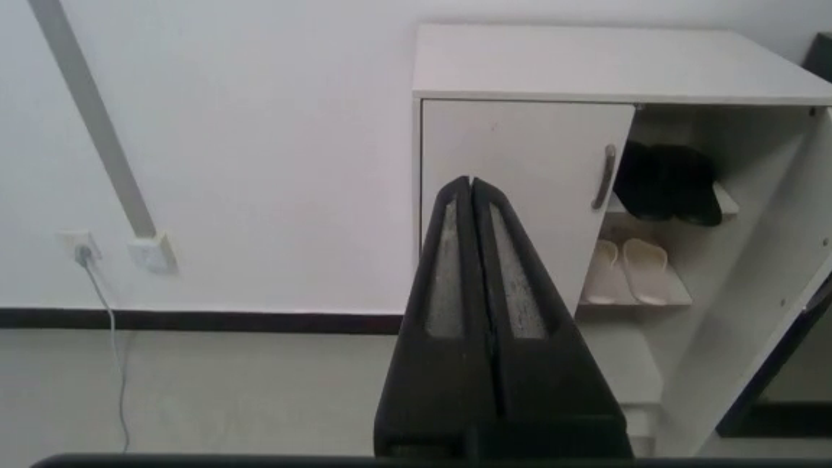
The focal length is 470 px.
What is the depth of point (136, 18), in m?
0.667
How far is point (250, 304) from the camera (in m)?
1.010
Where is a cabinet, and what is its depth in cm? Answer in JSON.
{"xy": [621, 64], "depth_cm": 54.0}
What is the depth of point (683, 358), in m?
0.783
